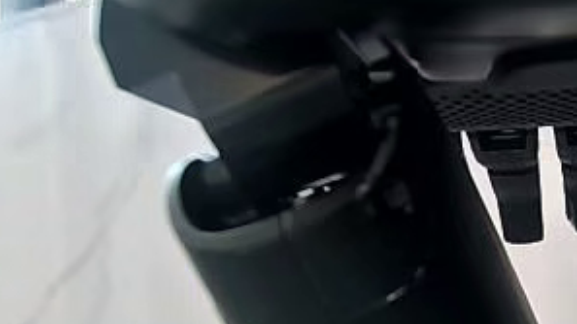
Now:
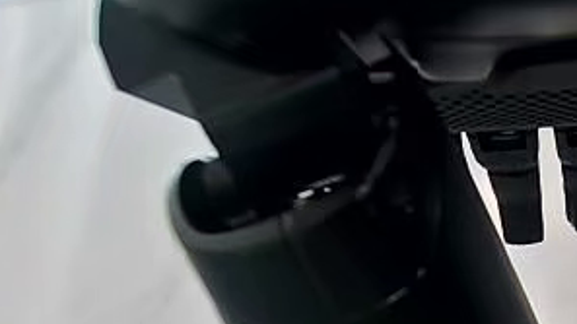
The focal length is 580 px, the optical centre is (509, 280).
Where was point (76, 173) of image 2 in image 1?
hidden
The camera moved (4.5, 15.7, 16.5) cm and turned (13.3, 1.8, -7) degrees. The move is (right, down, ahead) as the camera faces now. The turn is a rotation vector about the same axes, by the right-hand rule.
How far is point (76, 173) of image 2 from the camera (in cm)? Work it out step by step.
Same point in image 1: hidden, so can't triangulate
Estimated depth ≈ 71.7 cm
